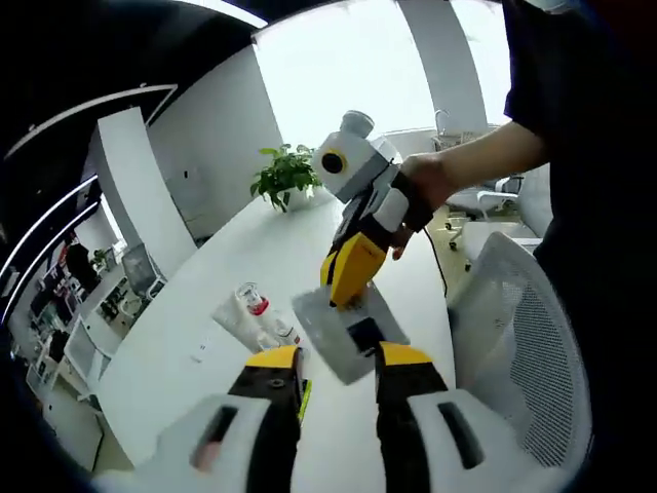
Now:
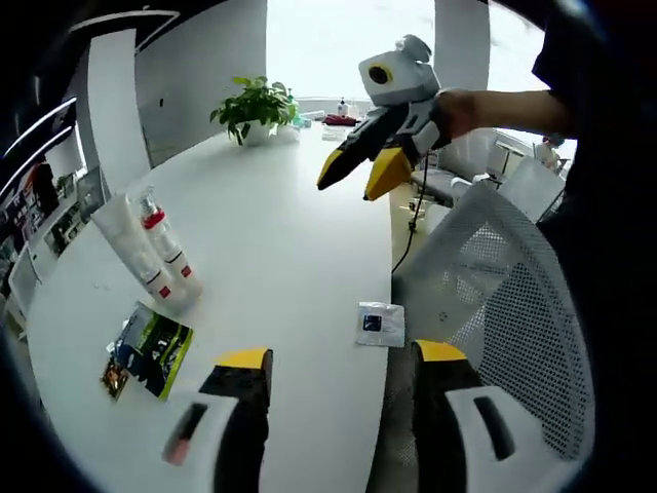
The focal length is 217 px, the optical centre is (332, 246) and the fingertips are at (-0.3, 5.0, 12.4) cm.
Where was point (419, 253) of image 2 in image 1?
[461, 289]
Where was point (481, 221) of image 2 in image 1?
[500, 261]
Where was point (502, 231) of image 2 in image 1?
[514, 267]
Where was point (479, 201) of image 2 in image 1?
[496, 246]
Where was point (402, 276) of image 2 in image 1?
[454, 308]
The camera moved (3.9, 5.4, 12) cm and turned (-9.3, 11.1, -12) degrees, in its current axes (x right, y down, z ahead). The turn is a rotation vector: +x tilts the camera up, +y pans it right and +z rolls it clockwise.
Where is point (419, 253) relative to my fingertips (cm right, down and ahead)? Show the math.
Match in image 1: (461, 289)
Lens distortion: too large to triangulate
Depth ≈ 29.0 cm
Right of the camera ≈ 12.3 cm
Down from the camera ≈ 1.0 cm
Offset = (right, down, depth) − fingertips = (12.3, 1.0, 29.0) − (-0.3, 5.0, 12.4) = (12.6, -4.0, 16.6) cm
Between the fingers? no
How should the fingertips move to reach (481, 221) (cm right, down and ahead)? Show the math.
Match in image 1: (500, 261)
Lens distortion: too large to triangulate
Depth ≈ 20.0 cm
Right of the camera ≈ 16.8 cm
Down from the camera ≈ -2.8 cm
Offset = (right, down, depth) − fingertips = (16.8, -2.8, 20.0) − (-0.3, 5.0, 12.4) = (17.1, -7.8, 7.6) cm
Between the fingers? no
